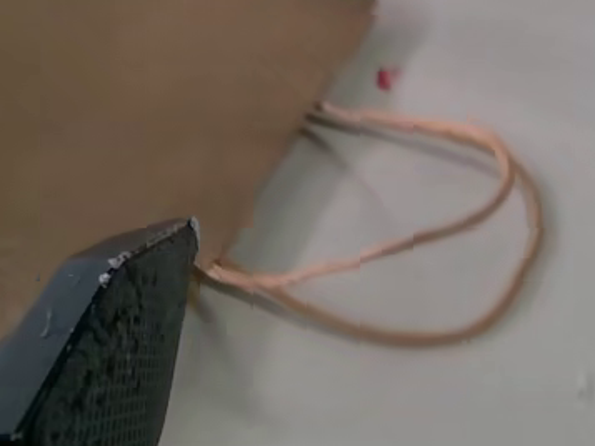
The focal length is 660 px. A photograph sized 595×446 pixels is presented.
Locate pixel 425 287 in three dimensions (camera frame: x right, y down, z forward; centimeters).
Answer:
(3.9, 1.9, 19.8)

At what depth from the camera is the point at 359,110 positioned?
24.6cm

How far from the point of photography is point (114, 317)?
0.073 metres

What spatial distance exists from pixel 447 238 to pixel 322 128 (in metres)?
0.067

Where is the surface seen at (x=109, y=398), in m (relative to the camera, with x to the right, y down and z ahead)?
(-0.019, 0.018, 0.071)

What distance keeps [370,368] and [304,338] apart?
0.022 meters

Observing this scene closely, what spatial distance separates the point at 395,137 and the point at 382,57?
0.044 meters

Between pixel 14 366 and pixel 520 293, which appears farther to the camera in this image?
pixel 520 293

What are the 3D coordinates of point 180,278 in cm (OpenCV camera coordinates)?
(-1.6, 0.8, 9.6)

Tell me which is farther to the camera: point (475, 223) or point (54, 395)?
point (475, 223)

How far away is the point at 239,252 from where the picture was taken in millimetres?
219

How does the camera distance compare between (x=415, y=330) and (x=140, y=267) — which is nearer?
(x=140, y=267)

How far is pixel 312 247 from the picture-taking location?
0.214 meters

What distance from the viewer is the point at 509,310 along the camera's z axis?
0.188 meters

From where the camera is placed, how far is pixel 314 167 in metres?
0.234

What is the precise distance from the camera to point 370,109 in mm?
246

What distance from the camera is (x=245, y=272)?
21.3cm

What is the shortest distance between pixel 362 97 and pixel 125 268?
0.611 feet

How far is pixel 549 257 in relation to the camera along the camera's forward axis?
196mm

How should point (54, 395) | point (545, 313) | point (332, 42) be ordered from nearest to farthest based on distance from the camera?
1. point (54, 395)
2. point (545, 313)
3. point (332, 42)

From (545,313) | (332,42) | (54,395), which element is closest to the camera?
(54,395)
